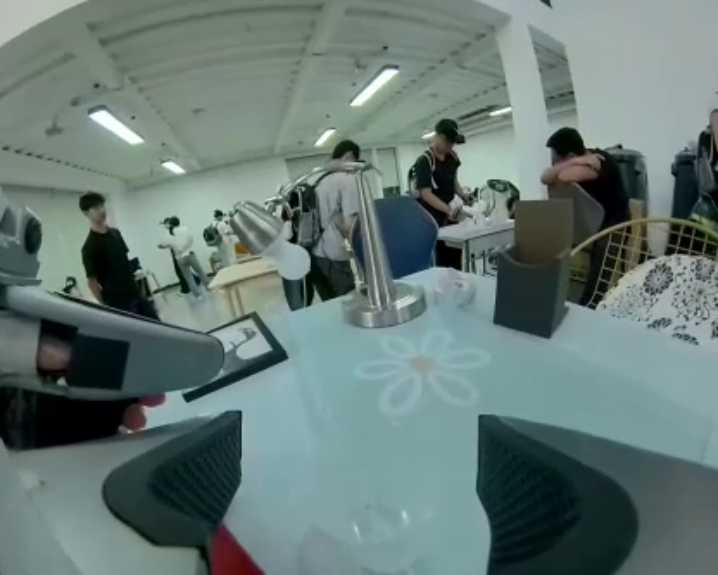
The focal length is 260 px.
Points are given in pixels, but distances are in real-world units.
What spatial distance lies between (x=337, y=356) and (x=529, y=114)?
2554 millimetres

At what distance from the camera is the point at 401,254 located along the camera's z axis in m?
1.201

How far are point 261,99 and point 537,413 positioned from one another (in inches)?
165.54

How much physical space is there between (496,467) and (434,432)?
0.502 ft

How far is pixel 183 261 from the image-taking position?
3.840 metres

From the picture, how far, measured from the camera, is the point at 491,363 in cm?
26.6

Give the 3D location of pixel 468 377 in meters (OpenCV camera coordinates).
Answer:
(0.116, 0.095, 0.255)

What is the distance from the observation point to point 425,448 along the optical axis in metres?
0.187

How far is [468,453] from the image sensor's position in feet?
0.568

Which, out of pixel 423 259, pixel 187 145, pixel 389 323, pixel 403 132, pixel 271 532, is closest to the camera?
pixel 271 532

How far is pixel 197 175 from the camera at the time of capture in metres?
4.545

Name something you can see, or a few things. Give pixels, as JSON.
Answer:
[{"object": "clear cup", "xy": [378, 539]}]

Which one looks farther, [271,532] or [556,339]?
[556,339]

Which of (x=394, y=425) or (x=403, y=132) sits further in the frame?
(x=403, y=132)

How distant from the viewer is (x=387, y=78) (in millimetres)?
2587

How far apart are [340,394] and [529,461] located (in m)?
0.238

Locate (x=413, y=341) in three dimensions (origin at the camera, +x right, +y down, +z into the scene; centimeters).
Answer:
(7.4, 7.2, 34.5)

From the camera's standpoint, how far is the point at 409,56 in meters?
2.549
